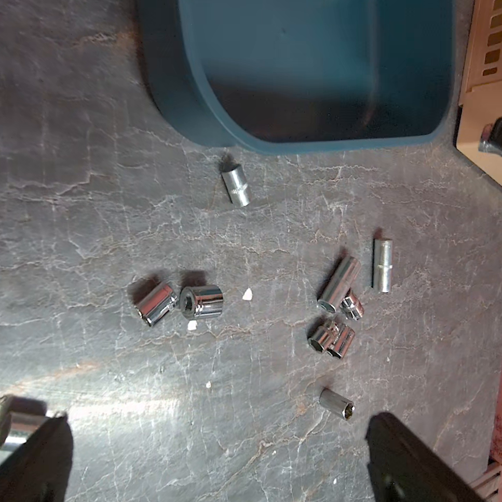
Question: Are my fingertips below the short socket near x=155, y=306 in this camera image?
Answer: yes

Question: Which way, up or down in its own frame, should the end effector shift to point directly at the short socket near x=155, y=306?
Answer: down

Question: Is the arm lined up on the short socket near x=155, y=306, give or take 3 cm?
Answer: no

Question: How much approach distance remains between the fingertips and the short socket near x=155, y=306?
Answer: roughly 9.5 cm

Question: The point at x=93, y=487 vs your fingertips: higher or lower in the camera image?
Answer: lower

